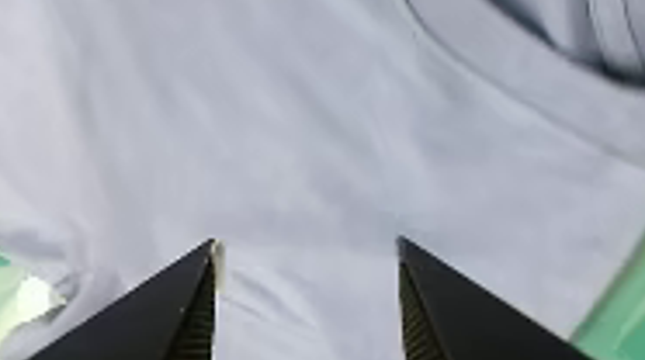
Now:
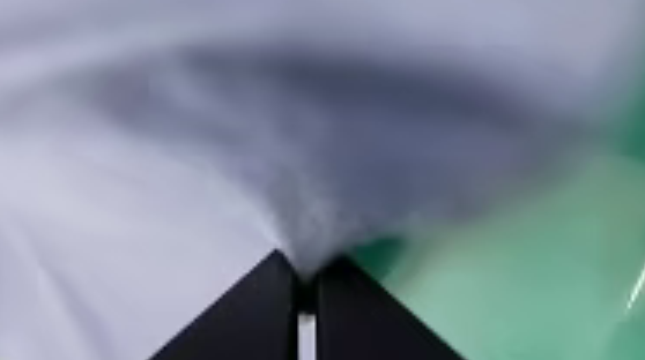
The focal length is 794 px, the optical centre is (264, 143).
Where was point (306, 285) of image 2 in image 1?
on the gripper
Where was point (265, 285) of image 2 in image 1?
on the gripper
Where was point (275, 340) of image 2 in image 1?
on the gripper
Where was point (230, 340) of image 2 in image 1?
on the gripper
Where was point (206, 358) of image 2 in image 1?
on the gripper
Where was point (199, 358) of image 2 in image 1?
on the gripper
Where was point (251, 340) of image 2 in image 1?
on the gripper
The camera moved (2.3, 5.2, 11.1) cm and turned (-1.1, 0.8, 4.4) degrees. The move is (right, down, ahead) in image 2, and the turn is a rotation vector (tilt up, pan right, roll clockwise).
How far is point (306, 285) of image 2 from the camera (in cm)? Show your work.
Same point in image 1: it moves with the camera, so can't triangulate
Depth by eye ≈ 14.9 cm
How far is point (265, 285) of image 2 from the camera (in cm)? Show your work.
Same point in image 1: it moves with the camera, so can't triangulate
Depth by eye ≈ 14.2 cm
